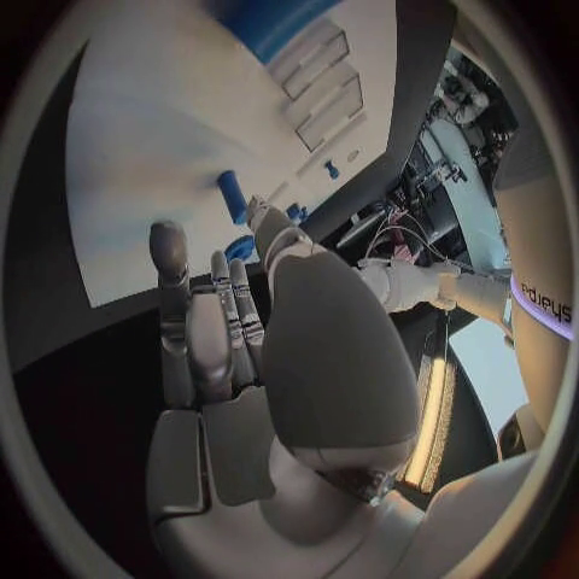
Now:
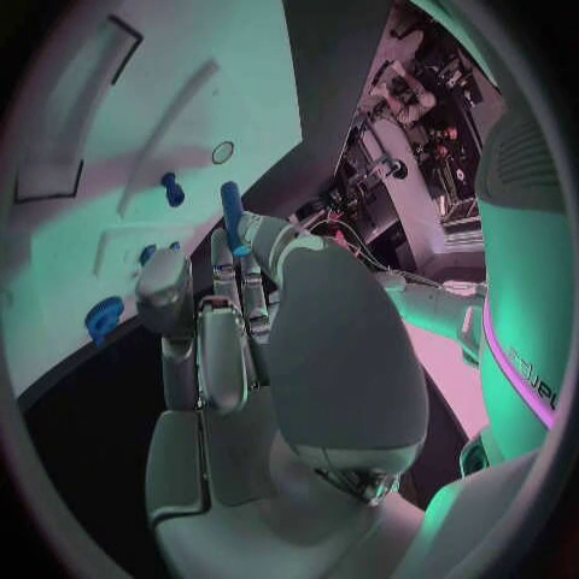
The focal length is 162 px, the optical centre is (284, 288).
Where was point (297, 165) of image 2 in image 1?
[378, 166]
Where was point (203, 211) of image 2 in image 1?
[324, 188]
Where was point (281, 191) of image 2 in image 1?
[363, 184]
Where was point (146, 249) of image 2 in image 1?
[293, 201]
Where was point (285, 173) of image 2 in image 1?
[370, 171]
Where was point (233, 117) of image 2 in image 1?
[361, 135]
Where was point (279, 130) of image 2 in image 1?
[376, 143]
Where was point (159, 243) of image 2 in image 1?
[298, 201]
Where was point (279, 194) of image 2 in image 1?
[361, 187]
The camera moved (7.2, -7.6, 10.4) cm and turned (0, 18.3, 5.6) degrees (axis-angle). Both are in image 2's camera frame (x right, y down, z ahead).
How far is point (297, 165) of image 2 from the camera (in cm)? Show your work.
Same point in image 1: (378, 166)
Lens distortion: too large to triangulate
Estimated depth ≈ 26.3 cm
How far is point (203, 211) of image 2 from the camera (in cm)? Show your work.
Same point in image 1: (324, 188)
Lens distortion: too large to triangulate
Estimated depth ≈ 18.0 cm
